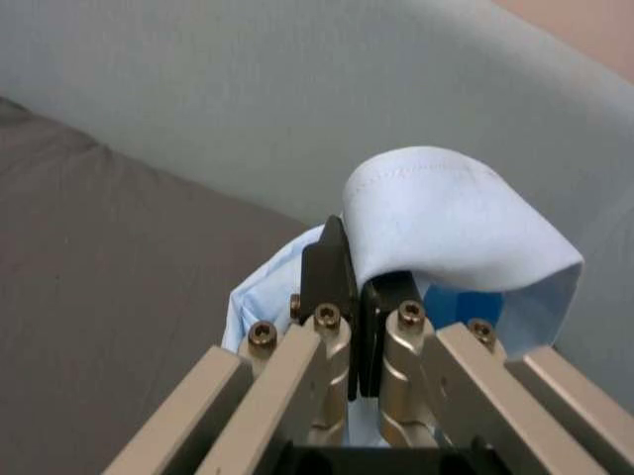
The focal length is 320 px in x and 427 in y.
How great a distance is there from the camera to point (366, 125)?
545 mm

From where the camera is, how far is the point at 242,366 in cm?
7.7

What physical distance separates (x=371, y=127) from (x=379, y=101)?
0.03m

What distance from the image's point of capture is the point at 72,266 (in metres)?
0.38

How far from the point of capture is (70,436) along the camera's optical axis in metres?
0.28

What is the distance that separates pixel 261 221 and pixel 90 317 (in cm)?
27.5

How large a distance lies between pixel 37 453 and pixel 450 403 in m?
0.35

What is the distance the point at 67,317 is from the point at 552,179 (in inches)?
29.39

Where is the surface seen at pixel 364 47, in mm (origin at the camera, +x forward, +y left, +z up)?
(490, -76, 221)

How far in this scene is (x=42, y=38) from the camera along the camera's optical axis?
0.50 meters

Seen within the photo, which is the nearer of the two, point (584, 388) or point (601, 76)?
point (584, 388)

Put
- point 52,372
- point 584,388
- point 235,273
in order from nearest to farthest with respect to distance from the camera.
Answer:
1. point 584,388
2. point 52,372
3. point 235,273

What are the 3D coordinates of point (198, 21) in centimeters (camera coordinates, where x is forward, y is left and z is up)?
(48.3, 17.5, 24.8)

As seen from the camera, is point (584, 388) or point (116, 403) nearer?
point (584, 388)

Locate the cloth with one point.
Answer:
(456, 219)

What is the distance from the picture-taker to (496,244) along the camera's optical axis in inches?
4.55

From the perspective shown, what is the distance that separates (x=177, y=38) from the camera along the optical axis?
49.5 cm

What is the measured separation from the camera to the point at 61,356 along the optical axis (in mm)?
320
